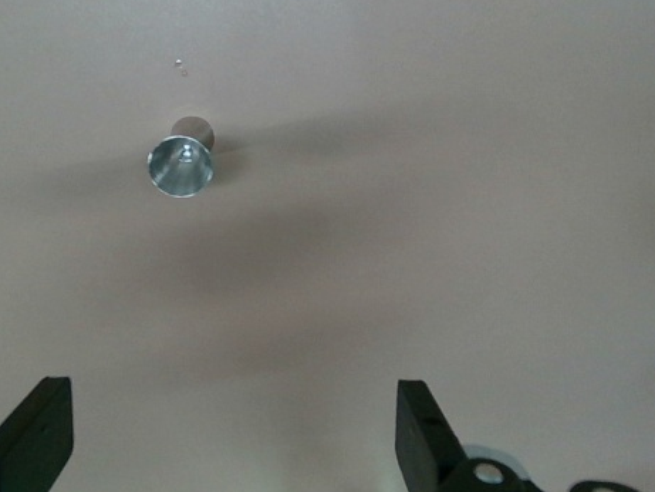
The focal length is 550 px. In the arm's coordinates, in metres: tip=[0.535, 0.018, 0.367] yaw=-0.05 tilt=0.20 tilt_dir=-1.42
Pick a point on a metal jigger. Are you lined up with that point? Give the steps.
Metal jigger: pixel (179, 164)
Where the gripper would land: (244, 134)
Offset right in the image ≈ -0.047 m
Offset up in the image ≈ 0.002 m
Image right, in the arm's axes = (cos(yaw), sin(yaw)) = (cos(-0.05), sin(-0.05)) = (0.999, -0.050)
Image up, in the arm's axes = (-sin(yaw), cos(yaw)) = (0.050, 0.999)
Move = offset right × image right + offset up × image up = -0.047 × (0.999, -0.050) + 0.002 × (0.050, 0.999) = (-0.047, 0.004) m
Target = tip + move = (0.535, 0.018) + (-0.047, 0.004) = (0.488, 0.022) m
Distance to move = √((-0.047)² + 0.004²) = 0.047 m
Lined up (within 0.02 m)? 0.047 ≥ 0.02, so no
